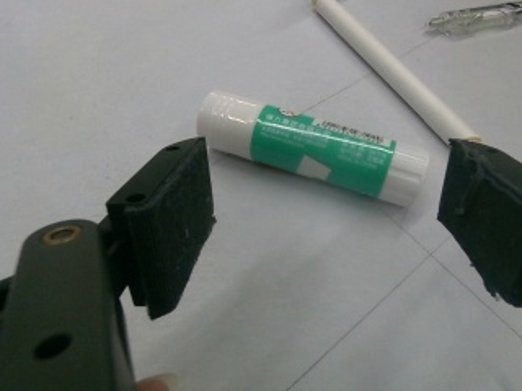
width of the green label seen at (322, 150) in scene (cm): 2.2
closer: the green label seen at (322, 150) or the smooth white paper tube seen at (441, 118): green label
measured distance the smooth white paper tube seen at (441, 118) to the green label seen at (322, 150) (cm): 6.8
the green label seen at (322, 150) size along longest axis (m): 0.055
